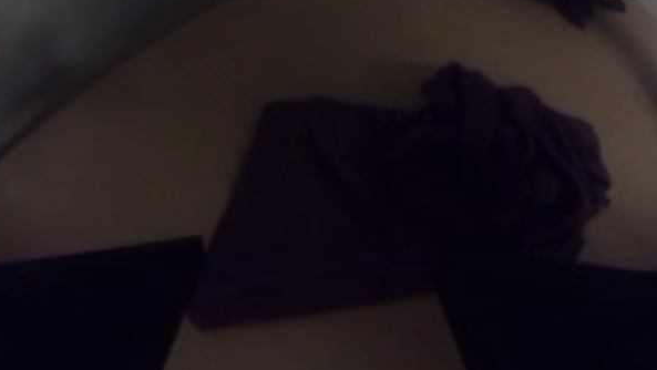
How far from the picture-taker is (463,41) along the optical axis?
0.448 meters

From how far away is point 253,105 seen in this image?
40.1 cm

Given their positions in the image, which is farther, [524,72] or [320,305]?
[524,72]

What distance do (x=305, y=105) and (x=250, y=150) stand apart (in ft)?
0.245

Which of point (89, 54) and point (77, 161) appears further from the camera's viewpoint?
point (89, 54)

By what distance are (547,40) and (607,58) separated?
119mm

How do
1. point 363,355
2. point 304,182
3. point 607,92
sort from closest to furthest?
point 363,355, point 304,182, point 607,92

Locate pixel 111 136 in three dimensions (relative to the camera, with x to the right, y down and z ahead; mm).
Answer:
(-248, -51, 384)

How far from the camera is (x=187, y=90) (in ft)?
1.342

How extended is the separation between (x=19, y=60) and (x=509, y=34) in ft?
2.306

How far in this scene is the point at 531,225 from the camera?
29.8cm

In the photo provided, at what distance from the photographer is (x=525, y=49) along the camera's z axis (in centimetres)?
44.8

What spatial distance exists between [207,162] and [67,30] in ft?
1.074

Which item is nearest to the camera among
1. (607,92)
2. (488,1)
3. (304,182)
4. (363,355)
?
(363,355)

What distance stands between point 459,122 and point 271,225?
191mm

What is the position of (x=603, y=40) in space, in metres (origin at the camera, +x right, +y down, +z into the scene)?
(0.449, -0.221, 0.468)

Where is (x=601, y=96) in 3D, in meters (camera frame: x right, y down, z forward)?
(0.381, -0.112, 0.422)

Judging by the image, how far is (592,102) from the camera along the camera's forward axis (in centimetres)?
41.8

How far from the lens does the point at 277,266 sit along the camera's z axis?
0.329 meters

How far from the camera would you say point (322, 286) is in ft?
1.077

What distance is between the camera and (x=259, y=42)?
0.438 metres

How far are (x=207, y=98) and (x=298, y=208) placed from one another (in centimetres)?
16.9

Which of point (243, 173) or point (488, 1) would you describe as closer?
point (243, 173)
